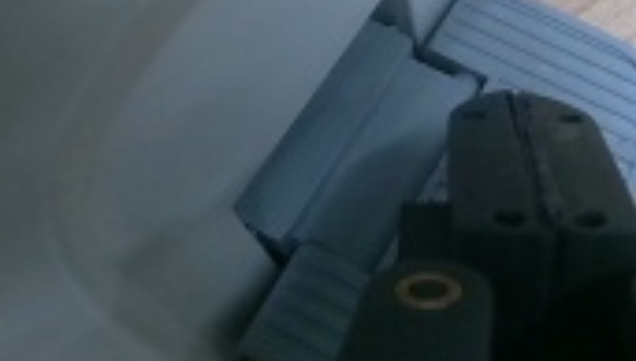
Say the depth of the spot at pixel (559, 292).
approximately 7.4 centimetres

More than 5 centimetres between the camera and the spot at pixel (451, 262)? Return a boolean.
true

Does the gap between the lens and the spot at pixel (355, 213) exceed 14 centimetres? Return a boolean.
false

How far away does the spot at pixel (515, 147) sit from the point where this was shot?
approximately 8.5 centimetres

